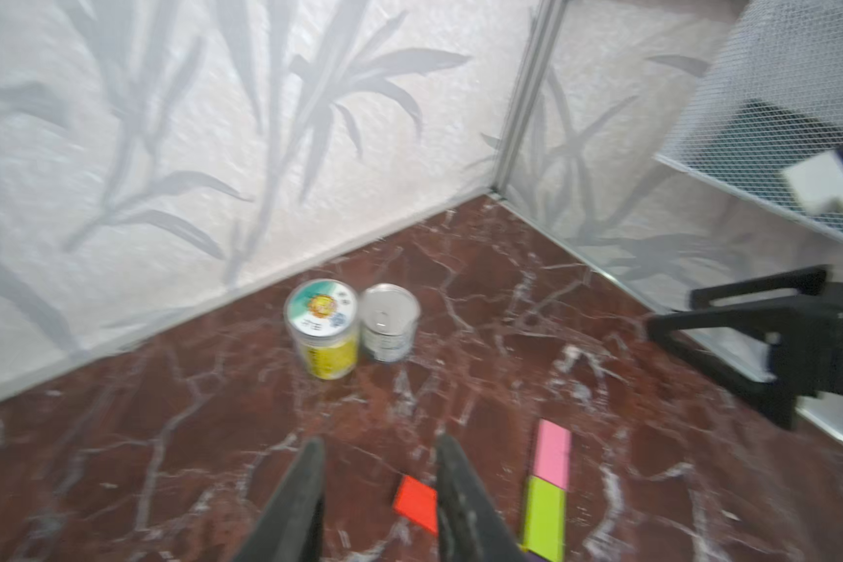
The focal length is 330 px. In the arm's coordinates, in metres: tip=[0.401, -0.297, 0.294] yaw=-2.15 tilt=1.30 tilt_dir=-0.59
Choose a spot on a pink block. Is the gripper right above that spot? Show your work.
Pink block: pixel (553, 442)
Going straight down, the gripper lands: below the picture
Error right in the picture ≈ 0.206 m
Error up in the picture ≈ 0.110 m
Picture right, in the arm's axes = (cos(yaw), sin(yaw)) = (cos(-2.15), sin(-2.15)) = (-0.547, -0.837)
Picture up, in the arm's axes = (-sin(yaw), cos(yaw)) = (0.837, -0.547)
Move = error right · picture right + error up · picture up = 0.206 · (-0.547, -0.837) + 0.110 · (0.837, -0.547) = (-0.021, -0.233) m
New position = tip + move = (0.401, -0.297) + (-0.021, -0.233) = (0.380, -0.530) m
Distance to move = √((-0.021)² + (-0.233)²) = 0.234 m
Lined up (within 0.02 m)? 0.234 ≥ 0.02, so no
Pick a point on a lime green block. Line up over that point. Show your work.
Lime green block: pixel (543, 540)
Going straight down, the gripper lands: below the picture
Error right in the picture ≈ 0.166 m
Error up in the picture ≈ 0.029 m
Picture right, in the arm's axes = (cos(yaw), sin(yaw)) = (cos(-2.15), sin(-2.15)) = (-0.547, -0.837)
Picture up, in the arm's axes = (-sin(yaw), cos(yaw)) = (0.837, -0.547)
Move = error right · picture right + error up · picture up = 0.166 · (-0.547, -0.837) + 0.029 · (0.837, -0.547) = (-0.067, -0.155) m
New position = tip + move = (0.401, -0.297) + (-0.067, -0.155) = (0.334, -0.452) m
Distance to move = √((-0.067)² + (-0.155)²) = 0.169 m
Lined up before moving (within 0.02 m)? 0.169 ≥ 0.02, so no
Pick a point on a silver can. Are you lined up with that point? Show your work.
Silver can: pixel (389, 309)
Going straight down, the gripper lands: below the picture
Error right in the picture ≈ 0.024 m
Error up in the picture ≈ 0.236 m
Picture right, in the arm's axes = (cos(yaw), sin(yaw)) = (cos(-2.15), sin(-2.15)) = (-0.547, -0.837)
Picture up, in the arm's axes = (-sin(yaw), cos(yaw)) = (0.837, -0.547)
Move = error right · picture right + error up · picture up = 0.024 · (-0.547, -0.837) + 0.236 · (0.837, -0.547) = (0.184, -0.149) m
New position = tip + move = (0.401, -0.297) + (0.184, -0.149) = (0.585, -0.446) m
Distance to move = √(0.184² + (-0.149)²) = 0.237 m
Lined up (within 0.02 m)? 0.237 ≥ 0.02, so no
